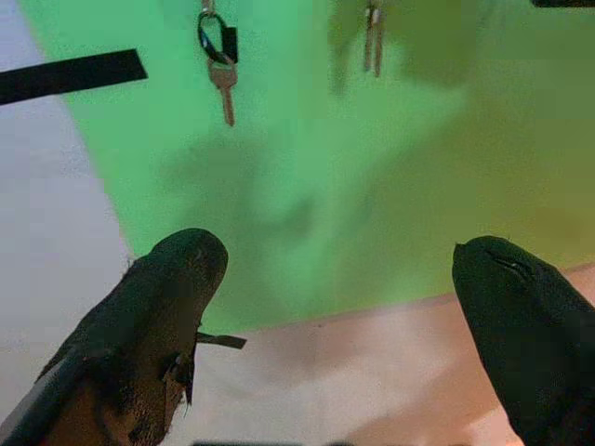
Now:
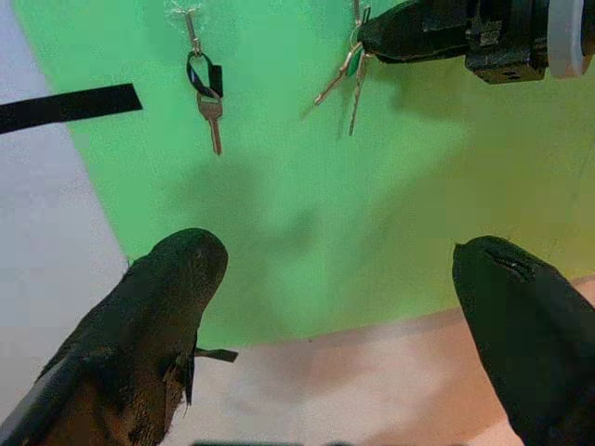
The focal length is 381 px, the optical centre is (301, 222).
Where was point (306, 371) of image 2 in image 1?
[309, 355]
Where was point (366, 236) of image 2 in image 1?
[373, 215]
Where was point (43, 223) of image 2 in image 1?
[38, 204]
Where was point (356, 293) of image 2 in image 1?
[361, 274]
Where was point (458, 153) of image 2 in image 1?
[467, 129]
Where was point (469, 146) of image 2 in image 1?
[477, 121]
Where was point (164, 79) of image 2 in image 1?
[169, 47]
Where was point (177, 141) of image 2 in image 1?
[182, 115]
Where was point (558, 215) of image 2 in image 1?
[560, 192]
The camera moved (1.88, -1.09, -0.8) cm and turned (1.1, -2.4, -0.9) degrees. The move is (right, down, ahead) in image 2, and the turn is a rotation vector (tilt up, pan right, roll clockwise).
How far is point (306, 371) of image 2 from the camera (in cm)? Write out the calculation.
In image 1: (309, 355)
Lens distortion: small
Corrected for the turn = (309, 355) rotated by (-1.1, 2.4, 0.9) degrees = (323, 364)
Shift in x = 323 − 306 = 17 px
Pixels from centre = 323 − 301 = 22 px
Depth = (focal length × move right − pixels from centre × move ahead) ÷ shift = (381 × 1.88 − 22 × (-0.8)) ÷ 17 = (716.28 − (-17.6)) ÷ 17 = 733.88 ÷ 17 = 43.2 cm
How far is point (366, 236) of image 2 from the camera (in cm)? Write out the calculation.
In image 1: (373, 215)
Lens distortion: small
Corrected for the turn = (373, 215) rotated by (-1.1, 2.4, 0.9) degrees = (390, 224)
Shift in x = 390 − 366 = 24 px
Pixels from centre = 390 − 301 = 89 px
Depth = (focal length × move right − pixels from centre × move ahead) ÷ shift = (381 × 1.88 − 89 × (-0.8)) ÷ 24 = (716.28 − (-71.2)) ÷ 24 = 787.48 ÷ 24 = 32.8 cm
